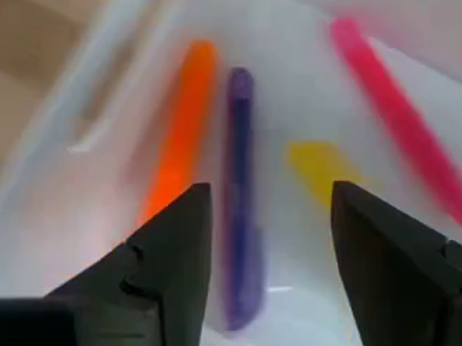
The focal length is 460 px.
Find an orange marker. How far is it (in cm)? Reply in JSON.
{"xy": [180, 136], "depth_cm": 16.0}
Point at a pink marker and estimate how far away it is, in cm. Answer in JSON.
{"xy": [404, 124], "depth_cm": 17.3}
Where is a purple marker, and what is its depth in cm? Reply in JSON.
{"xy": [242, 192], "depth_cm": 16.2}
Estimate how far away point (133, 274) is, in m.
0.064
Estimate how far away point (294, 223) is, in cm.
16.5
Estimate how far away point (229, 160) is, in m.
0.164
